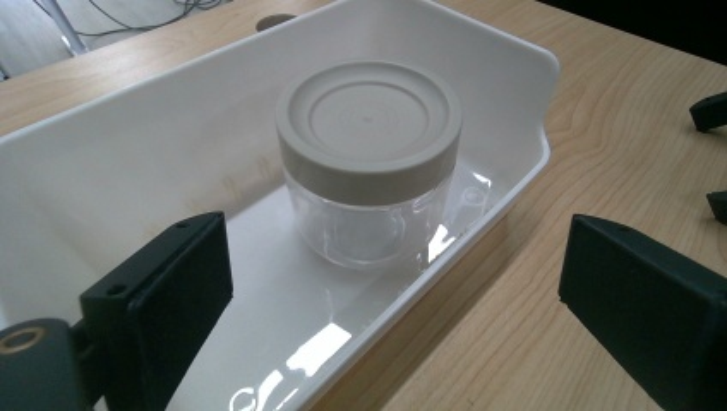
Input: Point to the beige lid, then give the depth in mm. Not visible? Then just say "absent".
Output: 369,115, 161 mm
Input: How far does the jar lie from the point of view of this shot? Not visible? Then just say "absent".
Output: 136 mm
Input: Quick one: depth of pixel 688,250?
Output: 220 mm
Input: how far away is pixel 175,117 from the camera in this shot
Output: 183 mm
